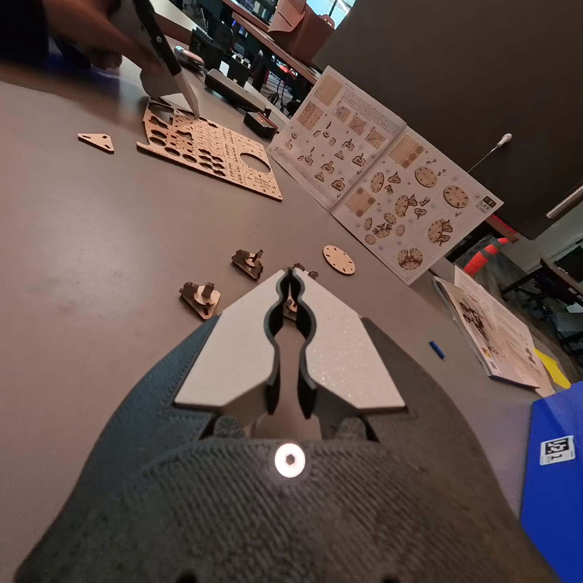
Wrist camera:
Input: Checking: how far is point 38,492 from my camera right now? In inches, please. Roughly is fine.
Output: Somewhere near 4 inches.
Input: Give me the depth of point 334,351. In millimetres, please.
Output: It's 80 millimetres away.
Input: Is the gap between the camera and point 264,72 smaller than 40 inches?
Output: No
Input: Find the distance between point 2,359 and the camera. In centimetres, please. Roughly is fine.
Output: 12 centimetres.
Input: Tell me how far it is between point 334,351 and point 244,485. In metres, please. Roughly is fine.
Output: Best guess: 0.04 metres.
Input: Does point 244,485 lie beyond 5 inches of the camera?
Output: No
